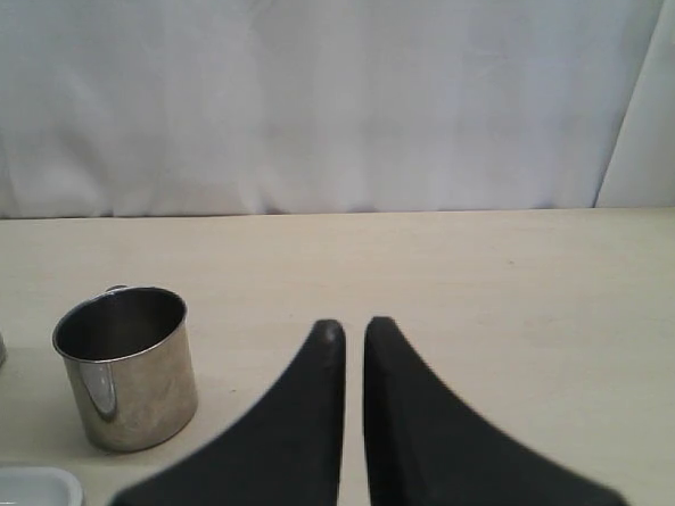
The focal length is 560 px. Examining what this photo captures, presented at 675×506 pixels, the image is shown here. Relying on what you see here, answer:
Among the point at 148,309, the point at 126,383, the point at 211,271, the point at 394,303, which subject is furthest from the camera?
the point at 211,271

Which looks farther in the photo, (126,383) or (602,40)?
(602,40)

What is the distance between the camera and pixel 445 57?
24.84 inches

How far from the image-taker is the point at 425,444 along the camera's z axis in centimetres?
7.0

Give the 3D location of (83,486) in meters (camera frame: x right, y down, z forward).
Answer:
(-0.159, 0.146, 0.361)

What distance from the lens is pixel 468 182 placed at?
71.2 cm

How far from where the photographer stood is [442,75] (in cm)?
64.1

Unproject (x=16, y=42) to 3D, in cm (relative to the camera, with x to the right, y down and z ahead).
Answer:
(-35.4, -23.3, 61.5)

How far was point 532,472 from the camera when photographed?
0.06 metres

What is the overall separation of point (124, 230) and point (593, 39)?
592 mm

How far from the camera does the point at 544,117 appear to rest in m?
0.67

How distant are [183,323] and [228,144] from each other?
0.35m

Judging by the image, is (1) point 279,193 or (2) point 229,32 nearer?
(2) point 229,32

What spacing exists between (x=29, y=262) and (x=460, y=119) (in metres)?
0.52

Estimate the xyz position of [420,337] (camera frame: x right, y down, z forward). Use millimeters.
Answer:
(72, 73, 493)

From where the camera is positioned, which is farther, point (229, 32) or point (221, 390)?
point (229, 32)

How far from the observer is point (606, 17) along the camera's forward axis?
0.61 meters

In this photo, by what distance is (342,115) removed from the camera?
0.66m

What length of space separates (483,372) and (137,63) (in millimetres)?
493

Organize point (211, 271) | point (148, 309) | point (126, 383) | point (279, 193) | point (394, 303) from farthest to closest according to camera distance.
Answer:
point (279, 193) → point (211, 271) → point (394, 303) → point (148, 309) → point (126, 383)

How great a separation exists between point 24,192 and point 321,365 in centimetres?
73.6

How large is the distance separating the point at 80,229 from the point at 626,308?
2.026 ft

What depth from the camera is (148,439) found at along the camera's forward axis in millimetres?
380
